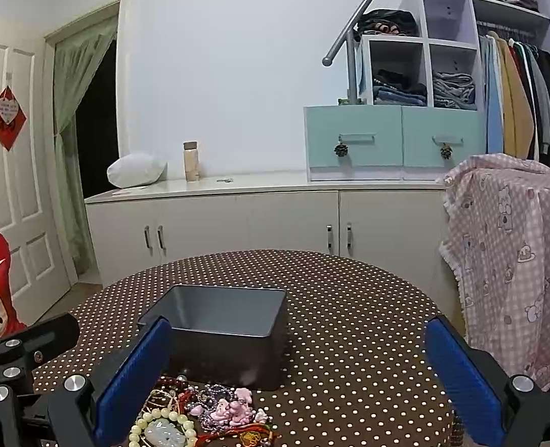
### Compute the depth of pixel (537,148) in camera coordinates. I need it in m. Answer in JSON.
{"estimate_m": 0.885}

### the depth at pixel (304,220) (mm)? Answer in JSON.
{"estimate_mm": 1128}

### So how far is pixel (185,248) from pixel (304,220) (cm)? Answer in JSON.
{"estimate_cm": 49.8}

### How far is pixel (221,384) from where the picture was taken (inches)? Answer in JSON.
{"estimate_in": 11.2}

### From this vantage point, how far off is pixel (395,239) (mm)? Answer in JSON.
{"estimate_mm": 1086}

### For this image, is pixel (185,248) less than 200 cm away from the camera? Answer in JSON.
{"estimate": true}

